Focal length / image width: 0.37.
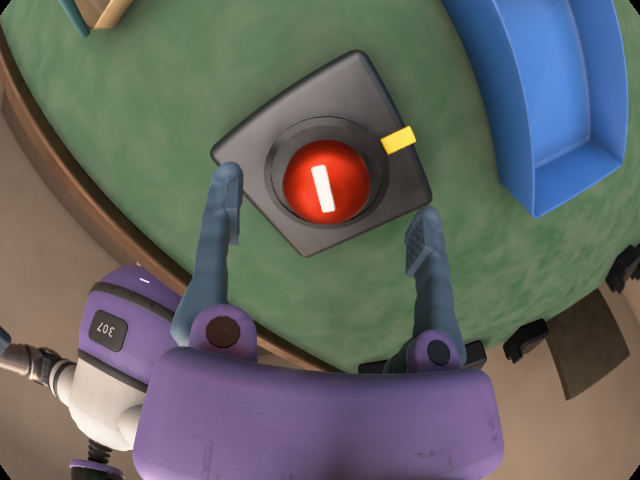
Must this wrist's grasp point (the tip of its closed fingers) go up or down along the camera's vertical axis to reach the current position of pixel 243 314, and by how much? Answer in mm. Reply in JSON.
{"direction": "down", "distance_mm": 42}

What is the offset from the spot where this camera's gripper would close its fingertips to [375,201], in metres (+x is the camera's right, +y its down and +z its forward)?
(0.033, -0.006, 0.030)

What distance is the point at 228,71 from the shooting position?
133 mm

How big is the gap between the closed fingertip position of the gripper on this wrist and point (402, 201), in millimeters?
68

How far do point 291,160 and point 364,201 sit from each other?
52 millimetres

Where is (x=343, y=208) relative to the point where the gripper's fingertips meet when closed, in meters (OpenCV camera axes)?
(0.008, 0.003, 0.008)

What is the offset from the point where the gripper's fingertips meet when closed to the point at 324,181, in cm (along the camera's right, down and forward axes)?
(-0.4, -1.0, -0.8)

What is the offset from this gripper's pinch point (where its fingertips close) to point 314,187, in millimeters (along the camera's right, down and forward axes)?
(-10, -8, -1)

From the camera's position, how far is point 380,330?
371mm

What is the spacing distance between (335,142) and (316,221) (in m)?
0.052

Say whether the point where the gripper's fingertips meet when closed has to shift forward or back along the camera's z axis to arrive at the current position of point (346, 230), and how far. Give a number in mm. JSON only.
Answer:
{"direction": "forward", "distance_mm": 58}

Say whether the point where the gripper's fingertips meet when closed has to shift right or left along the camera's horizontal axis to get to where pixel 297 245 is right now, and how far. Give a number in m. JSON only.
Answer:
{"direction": "left", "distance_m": 0.026}

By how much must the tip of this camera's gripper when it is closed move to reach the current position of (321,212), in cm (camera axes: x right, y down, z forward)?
(-0.6, 0.5, 1.0)

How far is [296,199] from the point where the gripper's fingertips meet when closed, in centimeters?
2.2

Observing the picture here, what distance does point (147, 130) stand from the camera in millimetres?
157

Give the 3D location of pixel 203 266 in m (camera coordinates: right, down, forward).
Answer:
(-0.038, 0.009, 0.070)

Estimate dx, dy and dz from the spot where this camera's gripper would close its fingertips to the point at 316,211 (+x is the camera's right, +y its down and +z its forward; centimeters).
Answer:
(-0.9, 0.5, 1.0)

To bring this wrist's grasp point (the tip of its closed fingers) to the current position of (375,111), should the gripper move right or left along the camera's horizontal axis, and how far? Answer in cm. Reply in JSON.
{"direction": "right", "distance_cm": 2.8}

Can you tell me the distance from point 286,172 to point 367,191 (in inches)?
2.00

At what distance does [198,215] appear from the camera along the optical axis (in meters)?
0.221
